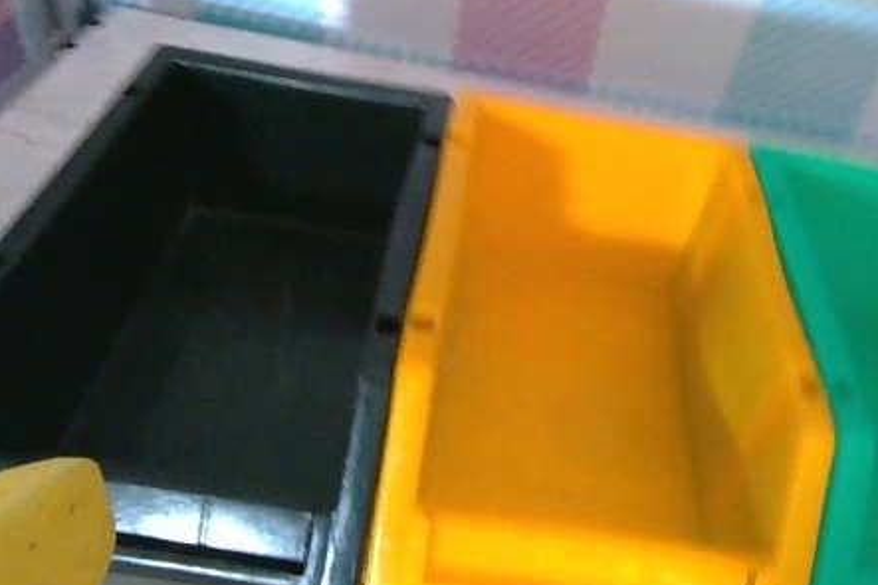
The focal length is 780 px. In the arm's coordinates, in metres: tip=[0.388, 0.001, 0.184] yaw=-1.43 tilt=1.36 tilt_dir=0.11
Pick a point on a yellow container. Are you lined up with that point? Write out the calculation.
Yellow container: pixel (609, 455)
Where the gripper would land if lowered straight down: below the picture
Offset right in the picture: about 0.070 m
Offset up in the picture: about 0.117 m
Picture right, in the arm's axes = (cos(yaw), sin(yaw)) = (cos(-1.43), sin(-1.43)) = (0.140, -0.990)
Picture up, in the arm's axes = (-sin(yaw), cos(yaw)) = (0.990, 0.140)
Move = offset right * picture right + offset up * picture up = 0.070 * (0.140, -0.990) + 0.117 * (0.990, 0.140) = (0.126, -0.053) m
New position = tip + move = (0.388, 0.001) + (0.126, -0.053) = (0.514, -0.052) m
Distance to move = sqrt(0.126^2 + (-0.053)^2) = 0.137 m
Lined up (within 0.02 m)? 0.137 >= 0.02, so no
